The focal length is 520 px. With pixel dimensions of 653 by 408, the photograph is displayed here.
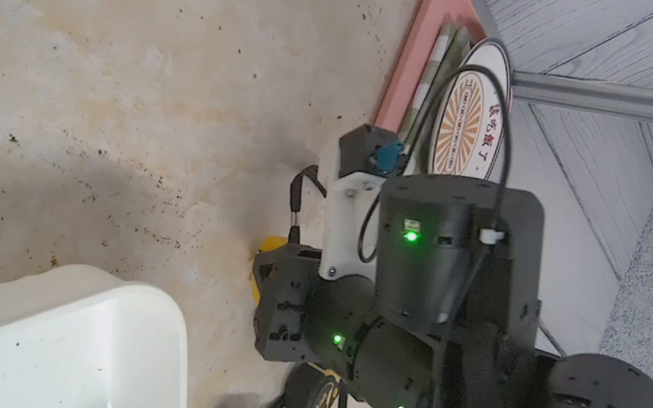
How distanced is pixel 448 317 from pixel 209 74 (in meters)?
0.218

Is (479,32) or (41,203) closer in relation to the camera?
(41,203)

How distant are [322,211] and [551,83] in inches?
17.62

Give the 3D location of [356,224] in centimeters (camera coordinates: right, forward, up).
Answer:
(1.6, 32.7, -1.3)

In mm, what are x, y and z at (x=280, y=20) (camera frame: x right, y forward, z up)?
(-37, 392, 125)

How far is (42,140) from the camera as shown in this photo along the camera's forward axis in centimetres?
26.3

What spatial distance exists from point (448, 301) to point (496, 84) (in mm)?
463

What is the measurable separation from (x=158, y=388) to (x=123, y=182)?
0.128 m

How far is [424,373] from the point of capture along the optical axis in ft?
0.785

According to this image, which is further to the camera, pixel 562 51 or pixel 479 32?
pixel 562 51

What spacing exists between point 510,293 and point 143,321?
213 millimetres

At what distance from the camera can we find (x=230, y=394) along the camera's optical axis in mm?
469

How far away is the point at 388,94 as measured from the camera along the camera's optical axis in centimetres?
53.0

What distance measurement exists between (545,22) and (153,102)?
21.22 inches

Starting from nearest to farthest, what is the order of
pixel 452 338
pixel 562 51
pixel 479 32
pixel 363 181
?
pixel 452 338
pixel 363 181
pixel 479 32
pixel 562 51

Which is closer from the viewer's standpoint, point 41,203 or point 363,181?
point 41,203

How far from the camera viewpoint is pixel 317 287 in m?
0.331

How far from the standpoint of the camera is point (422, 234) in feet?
0.719

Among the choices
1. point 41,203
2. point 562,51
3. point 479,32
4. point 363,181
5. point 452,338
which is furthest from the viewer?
point 562,51

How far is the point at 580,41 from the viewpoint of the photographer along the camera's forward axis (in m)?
0.702

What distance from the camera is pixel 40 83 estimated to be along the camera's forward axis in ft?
0.838

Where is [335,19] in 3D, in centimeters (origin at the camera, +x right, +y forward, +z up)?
(0.3, 44.4, 14.0)

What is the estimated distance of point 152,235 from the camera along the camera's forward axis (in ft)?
1.124
